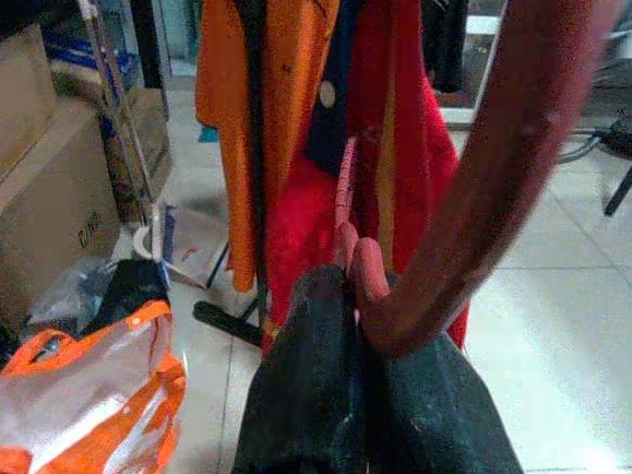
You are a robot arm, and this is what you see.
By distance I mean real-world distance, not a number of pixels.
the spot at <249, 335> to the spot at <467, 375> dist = 38.6 in
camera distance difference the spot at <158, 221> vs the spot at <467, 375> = 41.1 in
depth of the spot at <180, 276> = 44.2 in
